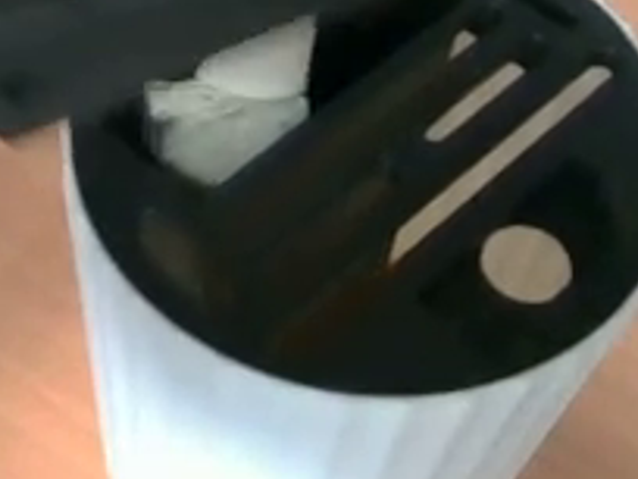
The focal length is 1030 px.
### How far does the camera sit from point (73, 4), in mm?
Somewhere near 173 millimetres.

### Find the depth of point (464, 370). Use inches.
Roughly 8.9 inches.

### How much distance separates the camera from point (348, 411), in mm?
Around 225 millimetres.

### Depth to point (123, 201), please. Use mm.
I'd say 238 millimetres.

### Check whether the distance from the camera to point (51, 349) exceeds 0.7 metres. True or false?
false

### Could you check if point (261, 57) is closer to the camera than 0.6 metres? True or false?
true

